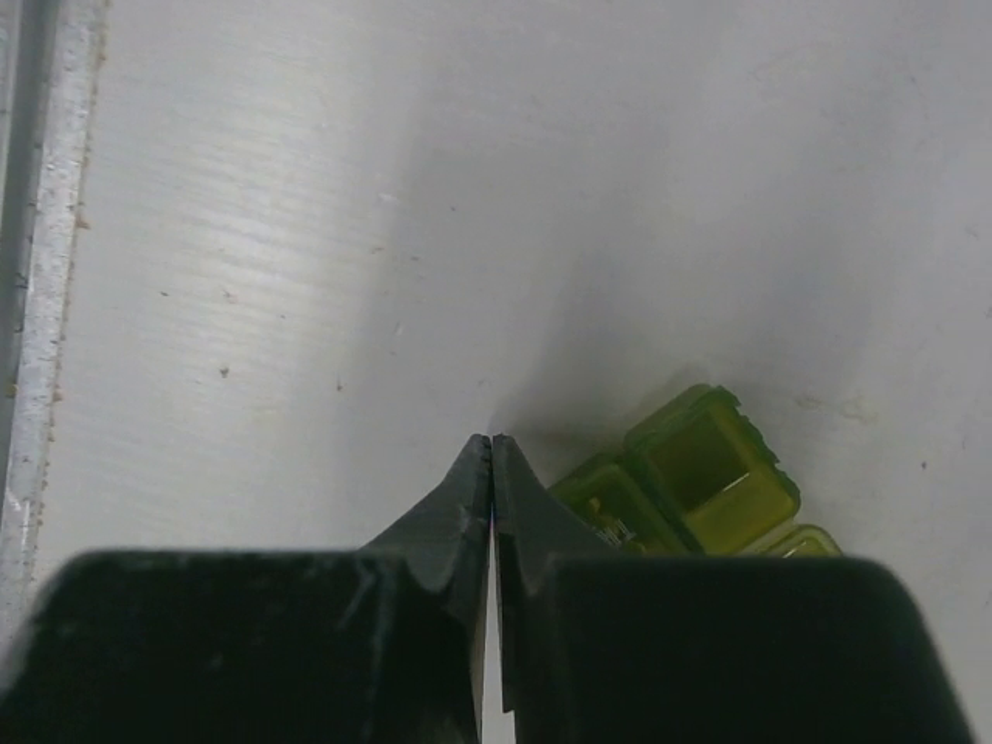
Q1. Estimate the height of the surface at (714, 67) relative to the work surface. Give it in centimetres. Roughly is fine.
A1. About 0 cm.

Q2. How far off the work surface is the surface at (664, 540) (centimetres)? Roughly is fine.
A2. About 2 cm.

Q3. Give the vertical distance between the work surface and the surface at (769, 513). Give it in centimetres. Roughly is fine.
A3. About 2 cm.

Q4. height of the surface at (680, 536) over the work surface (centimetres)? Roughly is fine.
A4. About 2 cm.

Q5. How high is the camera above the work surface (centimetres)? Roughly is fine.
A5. About 15 cm.

